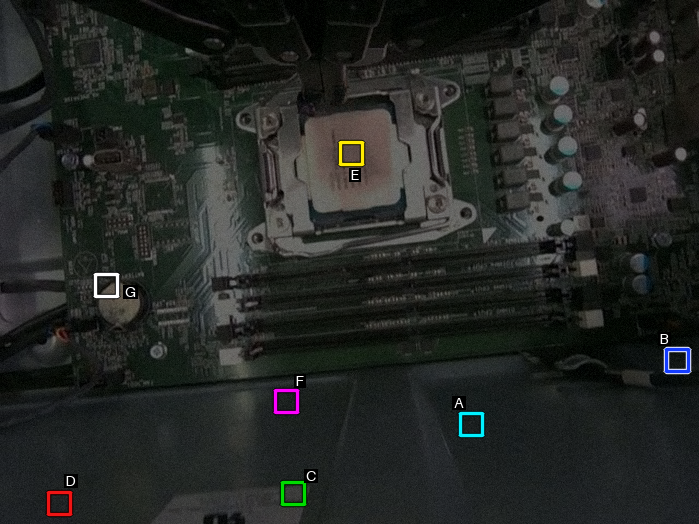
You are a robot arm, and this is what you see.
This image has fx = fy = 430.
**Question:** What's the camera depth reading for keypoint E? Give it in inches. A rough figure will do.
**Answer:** 7

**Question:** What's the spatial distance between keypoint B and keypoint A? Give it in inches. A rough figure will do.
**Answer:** 3

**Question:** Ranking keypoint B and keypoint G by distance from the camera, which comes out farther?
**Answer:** keypoint G

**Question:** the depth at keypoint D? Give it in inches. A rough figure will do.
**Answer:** 4

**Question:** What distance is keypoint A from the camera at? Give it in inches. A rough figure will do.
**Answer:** 5

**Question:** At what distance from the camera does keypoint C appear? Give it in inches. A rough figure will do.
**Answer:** 4

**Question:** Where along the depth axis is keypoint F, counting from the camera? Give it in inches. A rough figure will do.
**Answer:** 6

